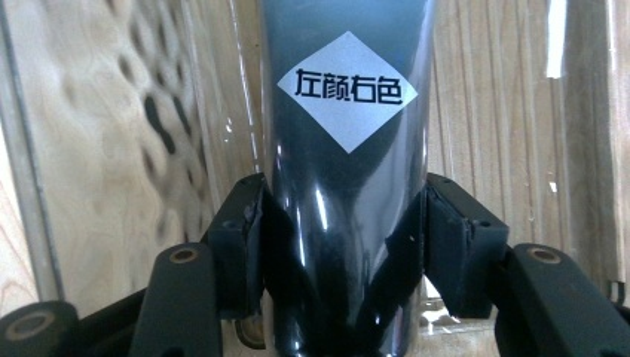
Query: Quick one: how much further out is the spot at (x=580, y=89) than the spot at (x=223, y=219) in centimeters? Number only.
Result: 4.3
Query: Quick one: how much further out is the spot at (x=73, y=49) than the dark tube at (x=342, y=168) in centimeters? Number only.
Result: 5.2
Query: Quick one: how much further out is the spot at (x=21, y=244) than the spot at (x=384, y=146) in centimeters? Number only.
Result: 6.1
Query: Quick one: how much further out is the spot at (x=63, y=271) than the spot at (x=296, y=67) in centimeters? Number only.
Result: 5.9
Query: How far would I have to move to get from the dark tube at (x=342, y=168) to the spot at (x=73, y=49) in a straight line in centimeters? Number only.
Result: 12.4
